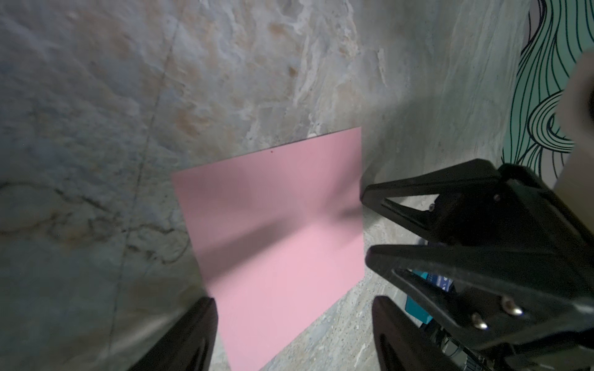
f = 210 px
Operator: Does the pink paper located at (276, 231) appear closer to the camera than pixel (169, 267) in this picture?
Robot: no
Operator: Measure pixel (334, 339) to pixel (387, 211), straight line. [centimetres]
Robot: around 10.7cm
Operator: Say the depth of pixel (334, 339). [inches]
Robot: around 6.7in
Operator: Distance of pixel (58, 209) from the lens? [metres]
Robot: around 0.065m
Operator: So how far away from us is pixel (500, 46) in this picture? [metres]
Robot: around 0.300m
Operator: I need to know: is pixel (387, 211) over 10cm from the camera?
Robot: yes
